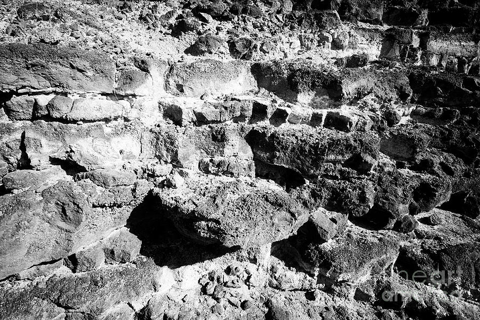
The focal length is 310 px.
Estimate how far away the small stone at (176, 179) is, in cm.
178.1
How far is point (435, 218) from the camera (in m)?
2.352
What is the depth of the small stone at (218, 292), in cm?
195.8
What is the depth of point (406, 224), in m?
2.219
